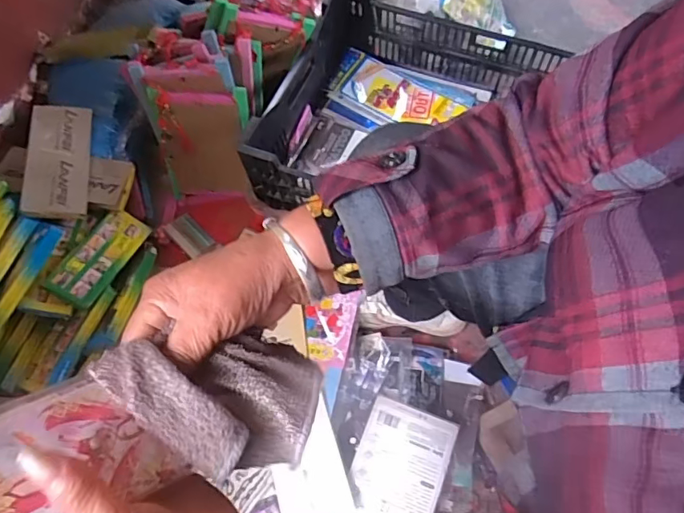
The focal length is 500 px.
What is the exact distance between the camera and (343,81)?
0.993 metres

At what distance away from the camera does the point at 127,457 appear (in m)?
0.268

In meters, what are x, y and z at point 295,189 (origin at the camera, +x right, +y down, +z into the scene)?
(-0.077, -0.112, 0.834)

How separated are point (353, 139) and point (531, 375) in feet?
2.292

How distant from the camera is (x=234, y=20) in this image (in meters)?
0.818

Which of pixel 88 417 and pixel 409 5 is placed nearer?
pixel 88 417

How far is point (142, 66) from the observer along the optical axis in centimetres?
79.4

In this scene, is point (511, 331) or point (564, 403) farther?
point (511, 331)

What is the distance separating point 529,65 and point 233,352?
818 millimetres

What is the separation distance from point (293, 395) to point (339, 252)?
0.299ft

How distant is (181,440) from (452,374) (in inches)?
23.04

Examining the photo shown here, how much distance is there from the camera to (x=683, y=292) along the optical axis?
0.747ft

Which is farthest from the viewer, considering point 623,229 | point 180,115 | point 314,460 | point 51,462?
point 180,115

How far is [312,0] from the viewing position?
3.853 feet

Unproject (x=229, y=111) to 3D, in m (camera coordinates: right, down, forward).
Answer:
(-0.183, -0.236, 0.816)

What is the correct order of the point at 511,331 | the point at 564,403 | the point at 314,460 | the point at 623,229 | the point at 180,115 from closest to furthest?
the point at 623,229
the point at 564,403
the point at 511,331
the point at 314,460
the point at 180,115

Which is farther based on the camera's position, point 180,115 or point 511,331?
point 180,115

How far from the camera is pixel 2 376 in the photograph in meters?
0.765

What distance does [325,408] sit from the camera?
2.409 feet

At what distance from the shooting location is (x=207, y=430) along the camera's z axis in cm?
26.8

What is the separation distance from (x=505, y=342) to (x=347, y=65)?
29.11 inches

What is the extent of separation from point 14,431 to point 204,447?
0.091 metres

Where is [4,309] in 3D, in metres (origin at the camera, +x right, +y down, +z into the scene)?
(-0.492, 0.077, 0.731)
